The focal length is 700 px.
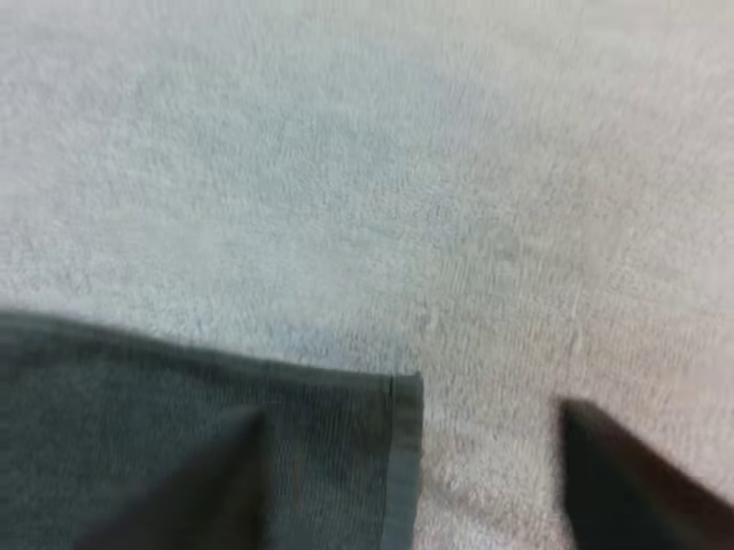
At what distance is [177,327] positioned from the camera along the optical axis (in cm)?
32.0

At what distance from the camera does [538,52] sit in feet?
1.158

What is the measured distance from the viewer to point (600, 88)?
0.350m

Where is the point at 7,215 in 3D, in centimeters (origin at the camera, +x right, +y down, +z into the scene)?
(-17.2, -3.3, 32.8)

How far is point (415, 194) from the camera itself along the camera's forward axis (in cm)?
33.6

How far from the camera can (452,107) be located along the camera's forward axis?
34.6 cm

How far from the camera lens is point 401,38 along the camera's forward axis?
1.156ft

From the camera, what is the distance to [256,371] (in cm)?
31.4

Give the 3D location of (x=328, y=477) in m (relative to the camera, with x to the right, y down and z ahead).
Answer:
(-0.020, 0.083, 0.303)

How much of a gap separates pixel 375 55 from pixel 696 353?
21.0cm

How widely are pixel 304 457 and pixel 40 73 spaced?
226 mm

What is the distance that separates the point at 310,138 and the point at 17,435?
0.617 feet

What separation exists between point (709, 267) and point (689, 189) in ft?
0.128

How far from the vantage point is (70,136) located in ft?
1.106

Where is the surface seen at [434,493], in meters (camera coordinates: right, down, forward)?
(0.026, 0.091, 0.307)

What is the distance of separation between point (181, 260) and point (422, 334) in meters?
0.117

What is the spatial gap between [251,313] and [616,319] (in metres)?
0.169

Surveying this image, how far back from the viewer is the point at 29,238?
0.327m
